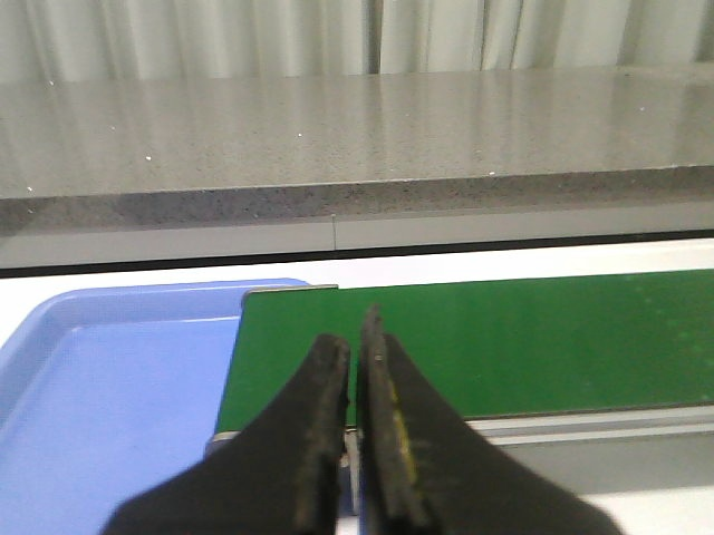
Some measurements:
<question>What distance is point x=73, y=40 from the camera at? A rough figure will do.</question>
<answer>1.09 m</answer>
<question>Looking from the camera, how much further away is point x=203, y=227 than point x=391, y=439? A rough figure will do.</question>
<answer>0.53 m</answer>
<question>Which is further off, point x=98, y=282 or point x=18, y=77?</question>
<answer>Point x=18, y=77</answer>
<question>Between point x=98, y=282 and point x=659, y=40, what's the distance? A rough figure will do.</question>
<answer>1.18 m</answer>
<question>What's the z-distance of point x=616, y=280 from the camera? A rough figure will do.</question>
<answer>0.44 m</answer>
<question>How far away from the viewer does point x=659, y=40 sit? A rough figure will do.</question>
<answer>1.16 m</answer>
